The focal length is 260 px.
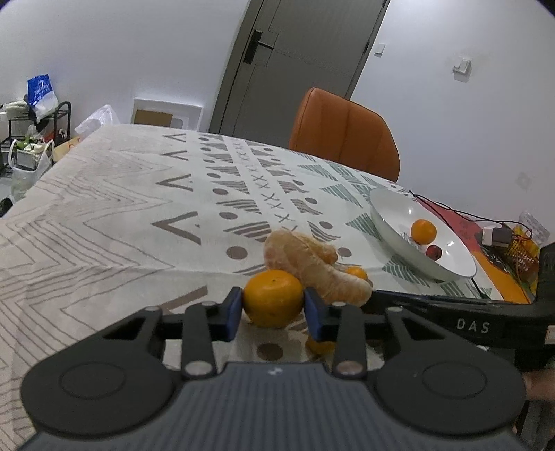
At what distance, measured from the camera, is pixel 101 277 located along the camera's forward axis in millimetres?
147

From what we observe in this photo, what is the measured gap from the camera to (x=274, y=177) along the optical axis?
1.182 ft

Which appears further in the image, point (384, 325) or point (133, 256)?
point (133, 256)

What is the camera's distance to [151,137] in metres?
0.37

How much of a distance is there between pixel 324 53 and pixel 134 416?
6.148ft

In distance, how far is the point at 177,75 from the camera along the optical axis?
128.9 cm

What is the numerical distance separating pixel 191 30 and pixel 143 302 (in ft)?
5.37

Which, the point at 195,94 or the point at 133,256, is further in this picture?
the point at 195,94

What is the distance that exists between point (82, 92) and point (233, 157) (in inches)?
62.18

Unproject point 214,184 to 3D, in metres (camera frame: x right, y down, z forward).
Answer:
(-0.072, -0.056, 0.299)

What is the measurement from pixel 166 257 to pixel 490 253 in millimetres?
812

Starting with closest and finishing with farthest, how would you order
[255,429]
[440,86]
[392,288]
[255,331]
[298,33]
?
[255,429], [255,331], [392,288], [440,86], [298,33]

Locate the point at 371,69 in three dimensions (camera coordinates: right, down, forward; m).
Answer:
(0.662, -1.106, 1.424)

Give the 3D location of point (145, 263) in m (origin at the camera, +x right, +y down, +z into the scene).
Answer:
(-0.095, 0.023, 0.172)

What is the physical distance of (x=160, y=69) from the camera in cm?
123.1

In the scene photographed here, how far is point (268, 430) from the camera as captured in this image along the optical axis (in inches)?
1.55

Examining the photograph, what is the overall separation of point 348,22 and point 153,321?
1960mm

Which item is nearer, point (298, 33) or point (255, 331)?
point (255, 331)

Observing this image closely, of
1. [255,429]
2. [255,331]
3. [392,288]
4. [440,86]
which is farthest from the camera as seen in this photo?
[440,86]

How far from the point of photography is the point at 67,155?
0.25m

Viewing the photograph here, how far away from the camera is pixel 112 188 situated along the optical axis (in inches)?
9.00

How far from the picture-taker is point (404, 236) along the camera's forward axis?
36.7 cm

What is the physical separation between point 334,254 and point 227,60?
5.195 feet
